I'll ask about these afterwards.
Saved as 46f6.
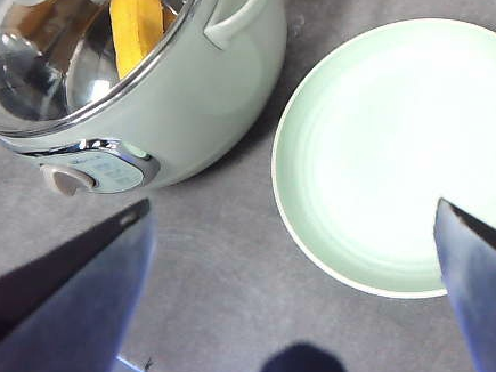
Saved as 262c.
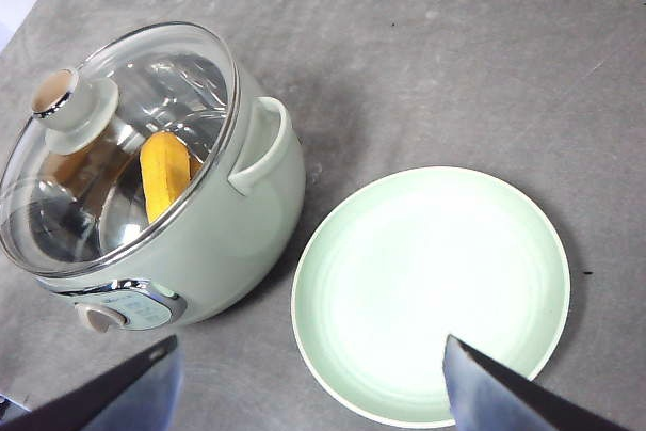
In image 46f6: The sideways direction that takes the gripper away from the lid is right.
